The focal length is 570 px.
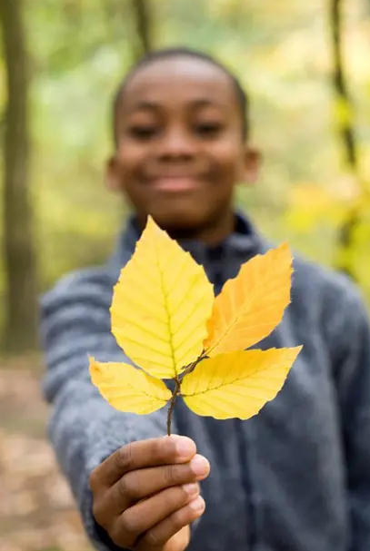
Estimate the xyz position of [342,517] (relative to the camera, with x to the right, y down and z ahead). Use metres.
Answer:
(0.27, 0.41, 0.97)

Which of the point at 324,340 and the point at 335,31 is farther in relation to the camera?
the point at 335,31

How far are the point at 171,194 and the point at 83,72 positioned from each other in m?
5.93

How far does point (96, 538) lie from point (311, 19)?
557 centimetres

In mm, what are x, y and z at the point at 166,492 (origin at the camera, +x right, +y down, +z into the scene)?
(-13, 158, 417)

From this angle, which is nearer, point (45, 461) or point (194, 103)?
point (194, 103)

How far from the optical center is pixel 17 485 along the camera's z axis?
269cm

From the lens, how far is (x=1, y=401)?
3679mm

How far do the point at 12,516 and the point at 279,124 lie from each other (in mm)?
5220

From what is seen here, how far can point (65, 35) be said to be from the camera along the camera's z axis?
6076mm

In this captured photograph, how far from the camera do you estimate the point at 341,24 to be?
11.2 ft

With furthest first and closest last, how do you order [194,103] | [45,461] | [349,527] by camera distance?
[45,461], [349,527], [194,103]

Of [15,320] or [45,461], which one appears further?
[15,320]

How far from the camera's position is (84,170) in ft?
25.8

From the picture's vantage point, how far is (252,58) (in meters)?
5.42

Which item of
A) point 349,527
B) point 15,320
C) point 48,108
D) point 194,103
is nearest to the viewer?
point 194,103

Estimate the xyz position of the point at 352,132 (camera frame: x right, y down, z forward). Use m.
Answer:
(0.90, -0.77, 3.09)

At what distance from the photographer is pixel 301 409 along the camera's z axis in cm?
86

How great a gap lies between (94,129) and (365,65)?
375 centimetres

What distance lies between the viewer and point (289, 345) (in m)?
0.83

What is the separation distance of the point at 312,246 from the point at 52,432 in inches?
206

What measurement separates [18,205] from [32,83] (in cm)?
182

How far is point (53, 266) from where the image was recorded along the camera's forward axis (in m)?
8.99
